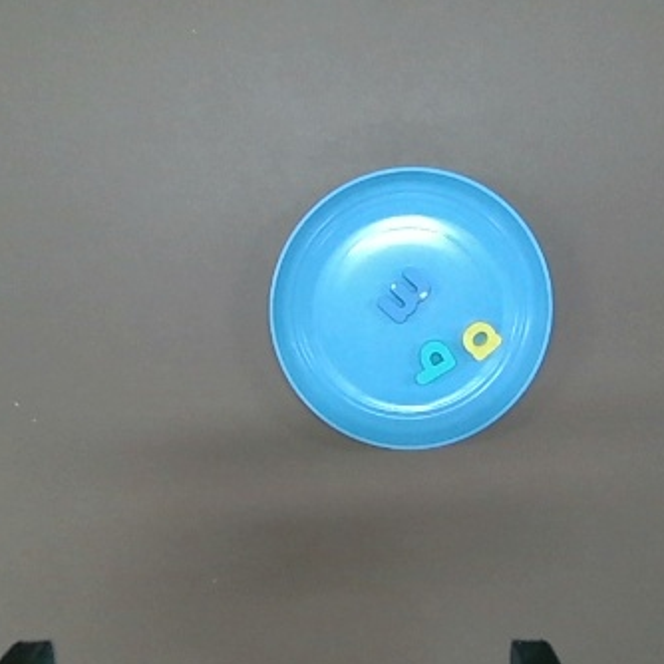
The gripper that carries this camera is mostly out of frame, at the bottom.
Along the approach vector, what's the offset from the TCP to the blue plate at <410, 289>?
398 mm

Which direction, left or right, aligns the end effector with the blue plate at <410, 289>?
Right

